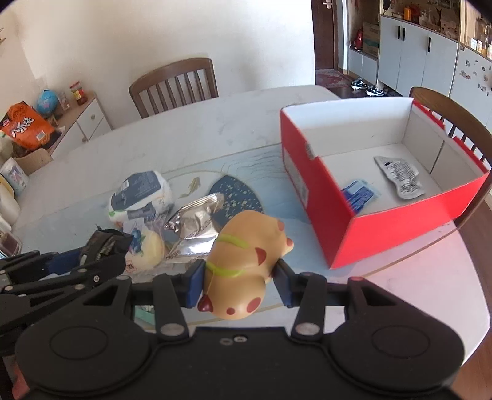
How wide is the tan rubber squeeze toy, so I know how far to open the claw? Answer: 3.8 cm
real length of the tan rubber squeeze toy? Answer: 6.5 cm
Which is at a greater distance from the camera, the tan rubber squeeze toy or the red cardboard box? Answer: the red cardboard box
